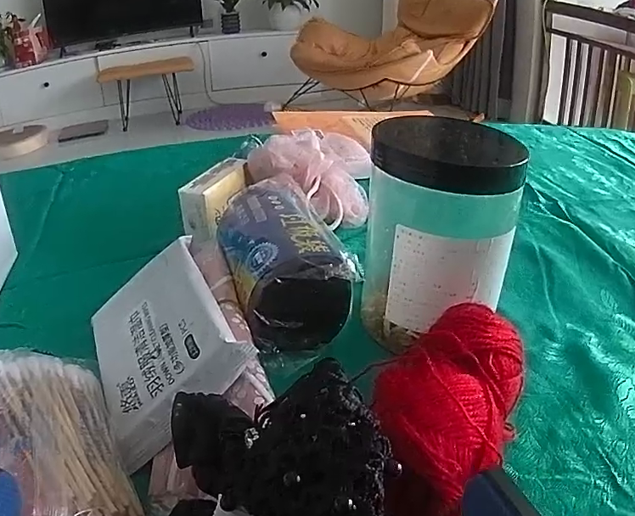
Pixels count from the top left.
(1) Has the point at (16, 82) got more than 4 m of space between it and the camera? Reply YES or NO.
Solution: NO
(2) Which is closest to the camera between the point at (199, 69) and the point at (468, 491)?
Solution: the point at (468, 491)
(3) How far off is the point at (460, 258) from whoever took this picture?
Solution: 0.25 m
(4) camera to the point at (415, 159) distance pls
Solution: 0.24 m
